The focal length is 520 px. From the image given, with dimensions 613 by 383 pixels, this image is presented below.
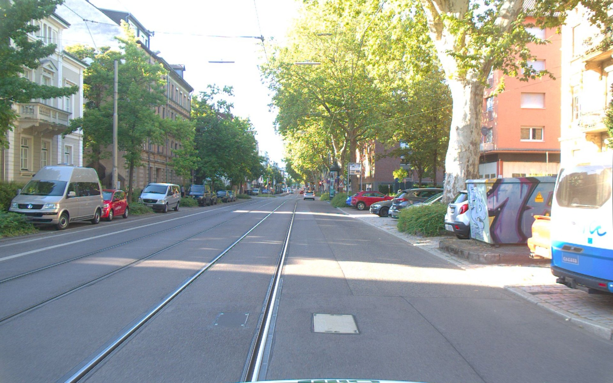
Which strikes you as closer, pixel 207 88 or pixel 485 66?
pixel 485 66

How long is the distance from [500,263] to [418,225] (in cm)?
662

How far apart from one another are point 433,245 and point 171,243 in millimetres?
7630

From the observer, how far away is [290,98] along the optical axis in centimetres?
4967

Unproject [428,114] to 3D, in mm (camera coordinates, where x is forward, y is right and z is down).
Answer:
(48774, 11062, -6697)

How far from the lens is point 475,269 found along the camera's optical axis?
10.7 metres

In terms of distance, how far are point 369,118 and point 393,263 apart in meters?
35.9

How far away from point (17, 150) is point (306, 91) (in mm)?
27635

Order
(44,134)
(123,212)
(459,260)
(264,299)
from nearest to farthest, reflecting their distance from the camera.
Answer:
(264,299) < (459,260) < (123,212) < (44,134)

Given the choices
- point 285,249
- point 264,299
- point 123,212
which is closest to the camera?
point 264,299

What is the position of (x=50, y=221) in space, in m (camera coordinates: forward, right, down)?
(18.86, -9.53, 1.14)

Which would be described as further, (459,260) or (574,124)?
(574,124)

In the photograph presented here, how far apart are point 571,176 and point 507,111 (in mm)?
40585

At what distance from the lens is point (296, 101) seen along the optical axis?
162ft

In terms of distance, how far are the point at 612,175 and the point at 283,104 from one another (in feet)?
157

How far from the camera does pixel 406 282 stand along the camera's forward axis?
8899 mm

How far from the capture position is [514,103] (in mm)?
45416

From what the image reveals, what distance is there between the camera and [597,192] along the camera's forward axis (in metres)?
6.87

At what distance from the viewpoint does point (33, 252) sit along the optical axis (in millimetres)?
12375

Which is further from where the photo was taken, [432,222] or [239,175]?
[239,175]

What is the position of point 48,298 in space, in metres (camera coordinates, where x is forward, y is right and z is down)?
(7.20, -3.68, 1.47)

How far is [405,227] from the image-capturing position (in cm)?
1919

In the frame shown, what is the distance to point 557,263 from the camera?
7809mm
